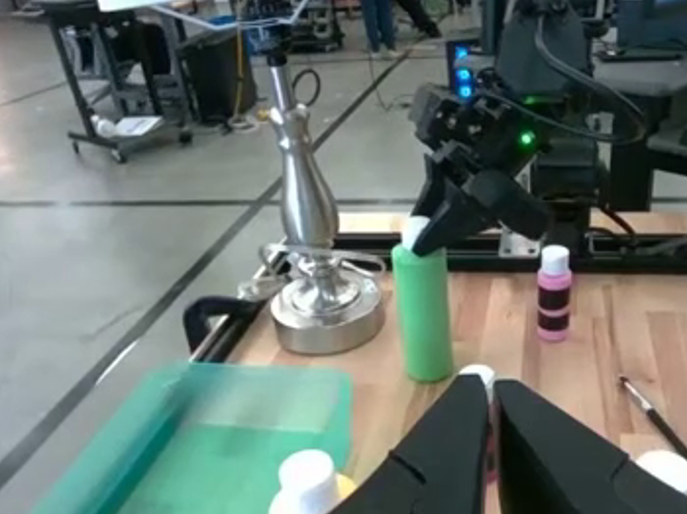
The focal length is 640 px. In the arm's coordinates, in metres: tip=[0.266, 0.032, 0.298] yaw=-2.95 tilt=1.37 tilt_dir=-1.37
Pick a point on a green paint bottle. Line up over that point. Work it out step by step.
Green paint bottle: pixel (424, 316)
Spot straight below the gripper: below the image
Offset right in the image ≈ -0.031 m
Offset up in the image ≈ 0.341 m
Image right, in the arm's axes = (cos(yaw), sin(yaw)) = (cos(-2.95), sin(-2.95)) = (-0.982, -0.190)
Image up, in the arm's axes = (-sin(yaw), cos(yaw)) = (0.190, -0.982)
Move = offset right × image right + offset up × image up = -0.031 × (-0.982, -0.190) + 0.341 × (0.190, -0.982) = (0.095, -0.329) m
Target = tip + move = (0.266, 0.032) + (0.095, -0.329) = (0.361, -0.297) m
Distance to move = √(0.095² + (-0.329)²) = 0.342 m
Lined up before moving (within 0.02 m)? 0.342 ≥ 0.02, so no
